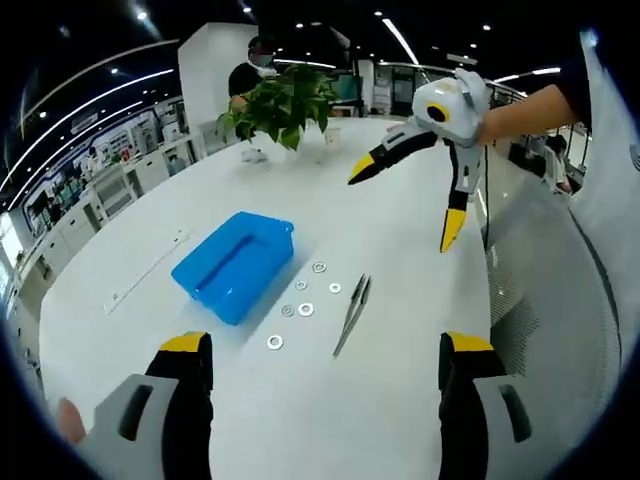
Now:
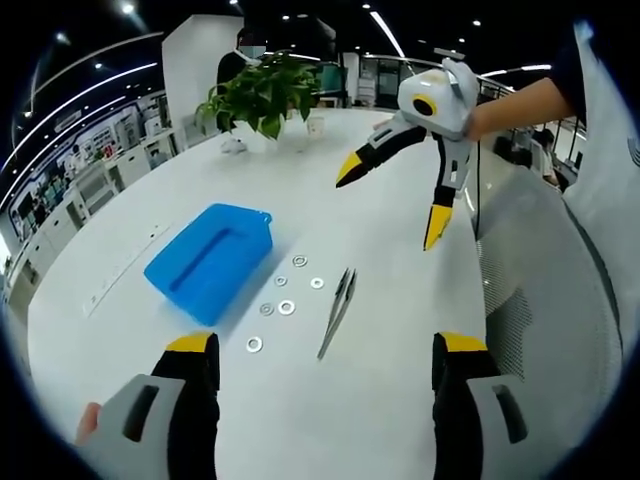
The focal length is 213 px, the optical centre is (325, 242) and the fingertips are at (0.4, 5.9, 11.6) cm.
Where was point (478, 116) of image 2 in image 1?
[489, 122]
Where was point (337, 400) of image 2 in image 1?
[350, 398]
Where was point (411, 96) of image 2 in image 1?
[425, 103]
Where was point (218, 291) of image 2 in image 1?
[243, 293]
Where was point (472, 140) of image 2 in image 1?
[482, 146]
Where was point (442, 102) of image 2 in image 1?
[454, 109]
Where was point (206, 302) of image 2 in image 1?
[230, 303]
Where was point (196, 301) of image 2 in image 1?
[221, 302]
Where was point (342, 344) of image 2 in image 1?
[356, 346]
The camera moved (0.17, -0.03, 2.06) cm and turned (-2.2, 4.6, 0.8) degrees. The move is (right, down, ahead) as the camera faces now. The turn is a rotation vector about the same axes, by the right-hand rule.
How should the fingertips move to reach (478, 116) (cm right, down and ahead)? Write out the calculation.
In image 1: (489, 122)
Lens distortion: too large to triangulate
Depth by eye ≈ 16.1 cm
Right of the camera ≈ 17.3 cm
Down from the camera ≈ -14.3 cm
From the fingertips = (right, down, depth) - fingertips = (17.3, -14.3, 16.1) - (0.4, 5.9, 11.6) = (16.9, -20.2, 4.5) cm
Between the fingers? no
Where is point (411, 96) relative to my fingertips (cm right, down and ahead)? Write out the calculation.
In image 1: (425, 103)
Lens distortion: too large to triangulate
Depth by eye ≈ 15.7 cm
Right of the camera ≈ 8.3 cm
Down from the camera ≈ -14.1 cm
From the fingertips = (right, down, depth) - fingertips = (8.3, -14.1, 15.7) - (0.4, 5.9, 11.6) = (7.9, -20.0, 4.1) cm
Between the fingers? no
